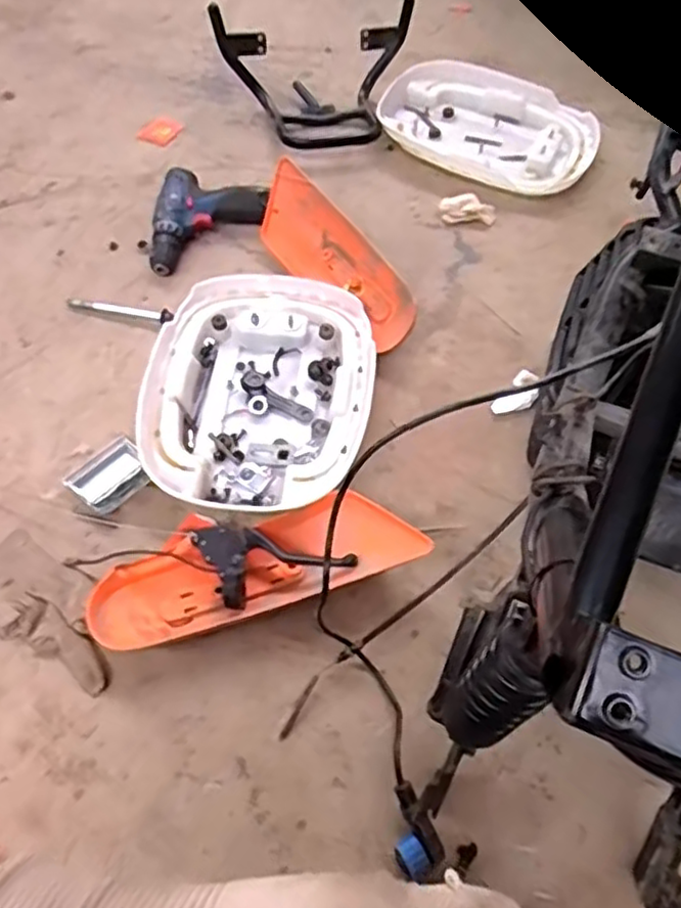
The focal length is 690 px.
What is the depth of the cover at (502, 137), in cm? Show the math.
Opposite edges: (384, 91), (593, 162)
Physical span ≈ 40.2 cm
Apparent span = sqrt((593 - 384)^2 + (162 - 91)^2) = 221 px
Depth = focal length * physical span / apparent span = 690 * 40.2 / 221 = 125.5 cm
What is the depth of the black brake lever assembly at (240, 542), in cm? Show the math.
Opposite edges: (223, 604), (355, 555)
Physical span ≈ 15.4 cm
Apparent span = sqrt((355 - 223)^2 + (604 - 555)^2) = 141 px
Depth = focal length * physical span / apparent span = 690 * 15.4 / 141 = 75.4 cm
